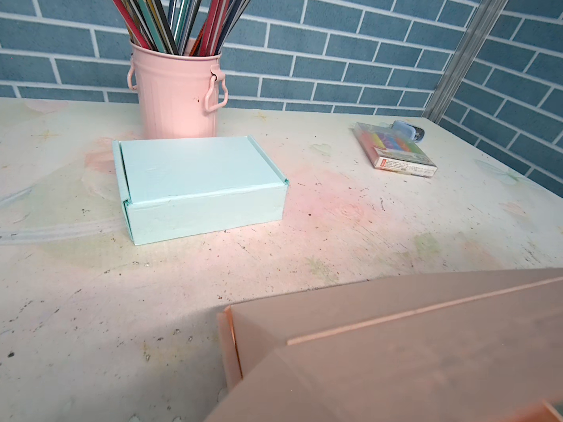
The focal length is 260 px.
How long is the box @ x=195, y=186 at its longest point (centimeters)? Just the number.
15.4
